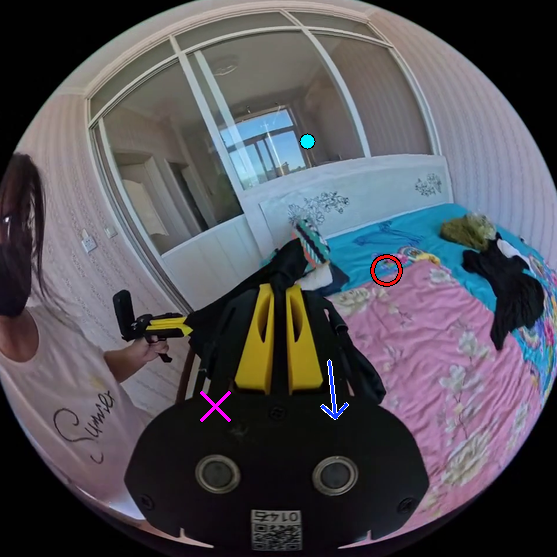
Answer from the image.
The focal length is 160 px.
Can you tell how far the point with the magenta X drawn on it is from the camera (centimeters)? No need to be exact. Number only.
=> 4
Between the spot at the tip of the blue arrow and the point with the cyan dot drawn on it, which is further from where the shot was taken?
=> point with the cyan dot drawn on it
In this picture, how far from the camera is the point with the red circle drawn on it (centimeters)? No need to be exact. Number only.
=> 79
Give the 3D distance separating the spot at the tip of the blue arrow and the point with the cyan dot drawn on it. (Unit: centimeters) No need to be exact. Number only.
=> 150
